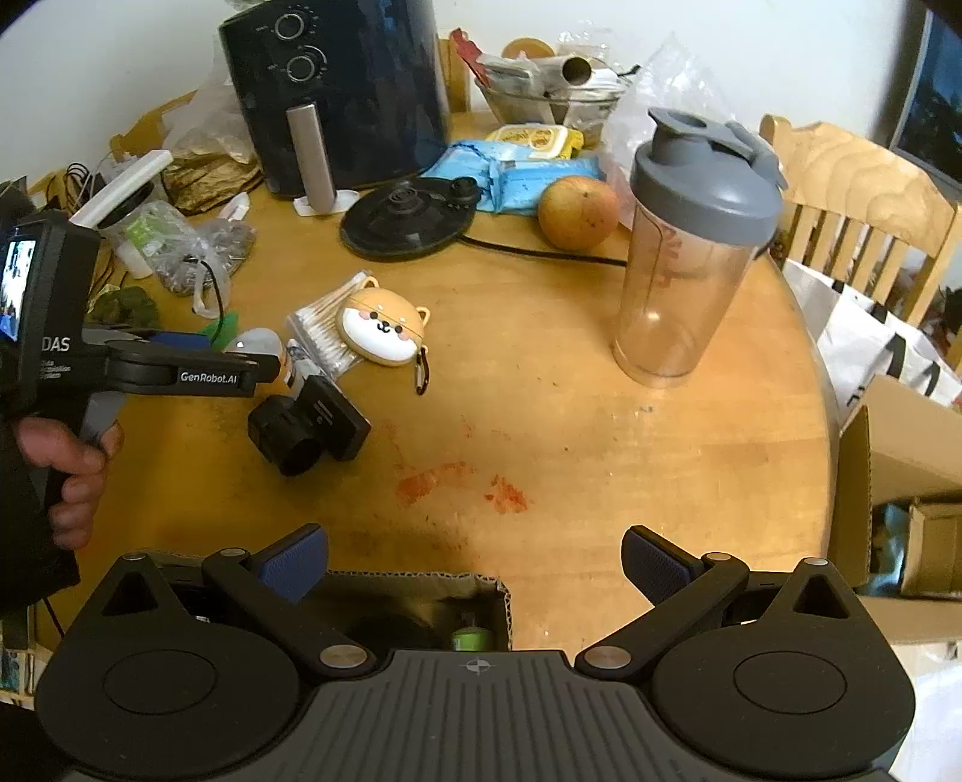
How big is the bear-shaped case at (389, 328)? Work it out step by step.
Actual size ≈ 6.8 cm
Edge pixels: (344, 302), (421, 347)
Size in pixels = √((421 - 344)² + (347 - 302)²) = 89 px
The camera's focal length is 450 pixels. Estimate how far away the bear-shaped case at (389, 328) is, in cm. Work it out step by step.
Depth = focal length × actual size / size in pixels = 450 × 6.8 / 89 = 34.4 cm
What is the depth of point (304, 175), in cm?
41.5
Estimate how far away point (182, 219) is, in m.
0.436
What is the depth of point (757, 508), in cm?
27.6
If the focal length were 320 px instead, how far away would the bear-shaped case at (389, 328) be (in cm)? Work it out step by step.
Depth = focal length × actual size / size in pixels = 320 × 6.8 / 89 = 24.4 cm
